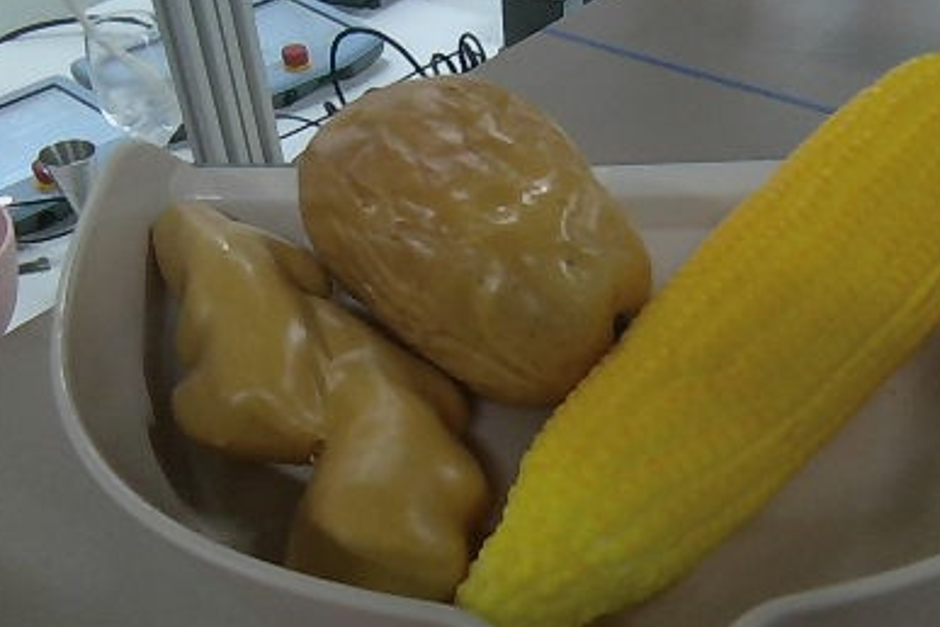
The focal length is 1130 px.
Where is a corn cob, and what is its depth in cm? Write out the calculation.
Location: (841, 263)
Endpoints: (685, 263), (849, 416)
Apparent size = √((849 - 685)² + (416 - 263)²) = 224 px
True size ≈ 4.4 cm
Depth = focal length · true size / apparent size = 1130 · 4.4 / 224 = 22.2 cm
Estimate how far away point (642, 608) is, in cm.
21.0
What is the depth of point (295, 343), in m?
0.222
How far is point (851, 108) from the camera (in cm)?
24.3
